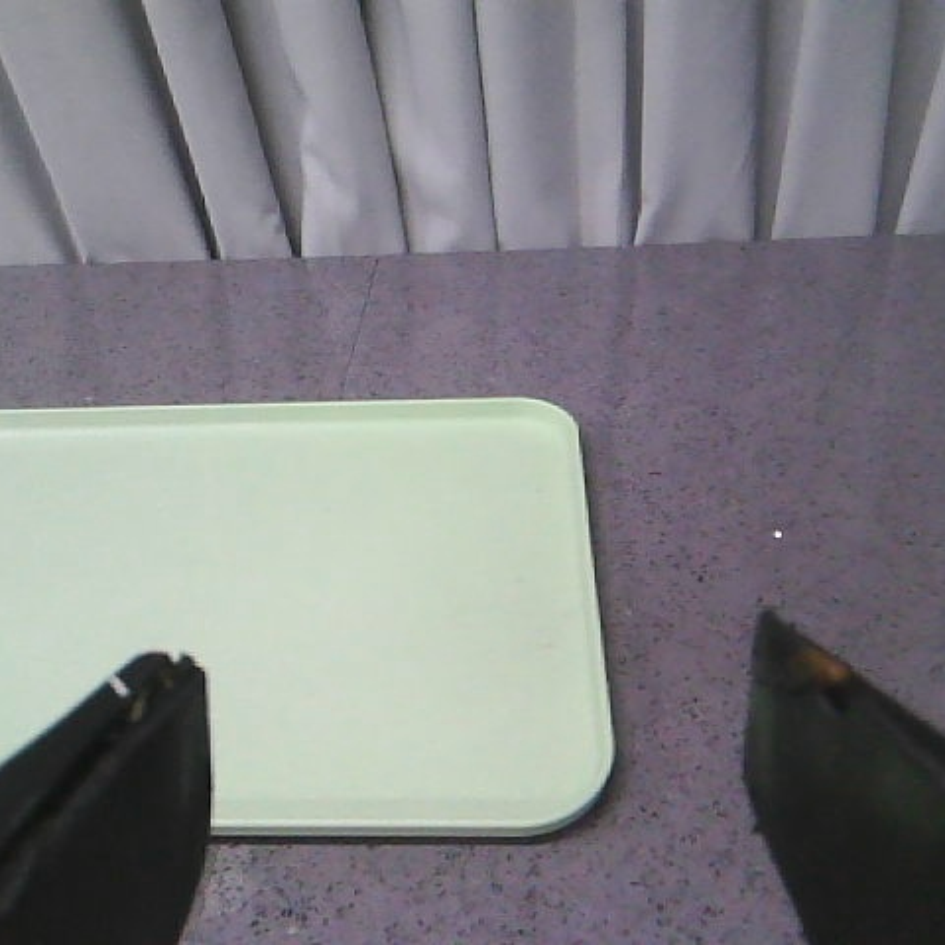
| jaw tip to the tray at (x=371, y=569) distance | 13 inches |
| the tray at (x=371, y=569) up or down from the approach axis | down |
